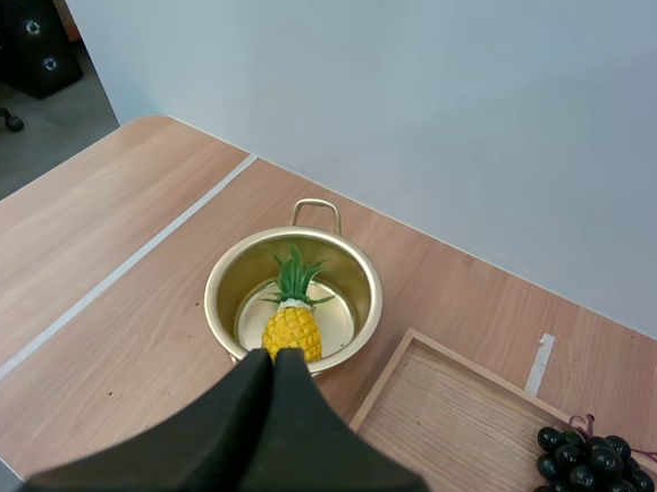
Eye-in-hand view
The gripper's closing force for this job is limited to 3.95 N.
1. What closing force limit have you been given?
My closing force limit is 3.95 N.
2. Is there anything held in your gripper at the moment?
No, my gripper's dark fingers look closed together with nothing held between them.
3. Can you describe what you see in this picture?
A gold-coloured metal pot with a toy pineapple inside sits on a wood-grain table, next to a wooden tray with a bunch of dark grapes at its edge and a pale wall behind.
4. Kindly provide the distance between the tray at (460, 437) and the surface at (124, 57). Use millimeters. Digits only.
689
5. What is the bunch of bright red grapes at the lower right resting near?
The grapes at the lower right are very dark, nearly black, rather than bright red, and they are by the wooden tray.
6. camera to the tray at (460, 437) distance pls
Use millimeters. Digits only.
394
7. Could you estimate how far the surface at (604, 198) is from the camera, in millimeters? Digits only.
402
